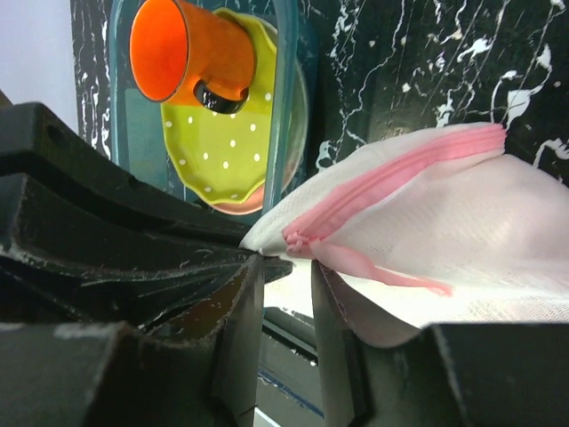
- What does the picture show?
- A black gripper is at the pink zip of a pale, translucent pouch on a dark marbled surface, beside a tray of colourful dishes.
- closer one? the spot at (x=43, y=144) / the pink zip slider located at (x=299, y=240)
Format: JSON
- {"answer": "spot at (x=43, y=144)"}
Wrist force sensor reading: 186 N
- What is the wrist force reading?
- The wrist force sensor reads 186 N.
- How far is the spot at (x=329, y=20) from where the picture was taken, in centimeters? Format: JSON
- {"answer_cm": 30.9}
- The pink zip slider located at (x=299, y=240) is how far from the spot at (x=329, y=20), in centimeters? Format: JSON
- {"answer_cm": 24.8}
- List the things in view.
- Gripper, pale pouch with pink zip, orange mug, yellow-green polka-dot dish, tray, dark marbled surface.
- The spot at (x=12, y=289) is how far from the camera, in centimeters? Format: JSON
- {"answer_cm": 8.7}
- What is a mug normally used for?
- It is used for holding drinks.
